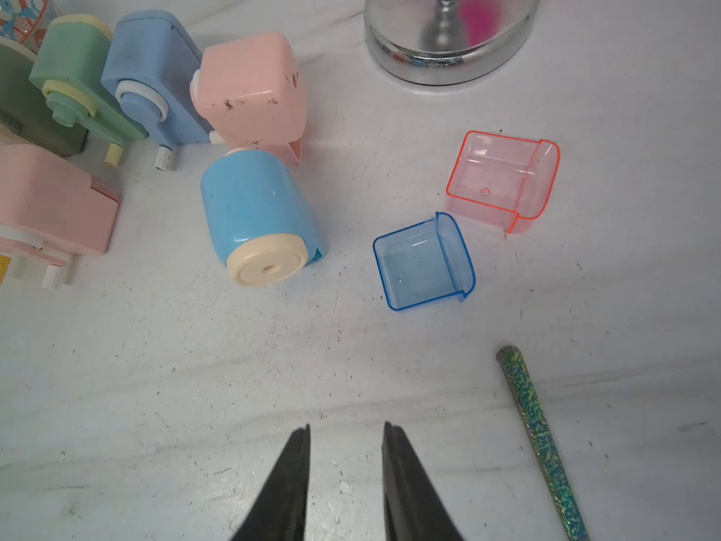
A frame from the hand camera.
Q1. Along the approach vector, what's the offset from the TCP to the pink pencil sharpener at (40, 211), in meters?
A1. The pink pencil sharpener at (40, 211) is 0.159 meters ahead.

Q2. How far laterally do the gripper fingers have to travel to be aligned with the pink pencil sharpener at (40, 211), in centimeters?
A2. Approximately 23.2 centimeters to the left.

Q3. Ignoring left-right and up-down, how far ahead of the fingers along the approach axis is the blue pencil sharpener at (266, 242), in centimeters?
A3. Around 9.5 centimeters to go.

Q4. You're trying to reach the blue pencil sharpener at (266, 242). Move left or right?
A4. Left, judging by the image.

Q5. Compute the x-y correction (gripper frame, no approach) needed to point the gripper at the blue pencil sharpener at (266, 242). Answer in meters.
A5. The sideways and vertical offset from the gripper's axis to the blue pencil sharpener at (266, 242) is 0.046 meters to the left and 0.026 meters up.

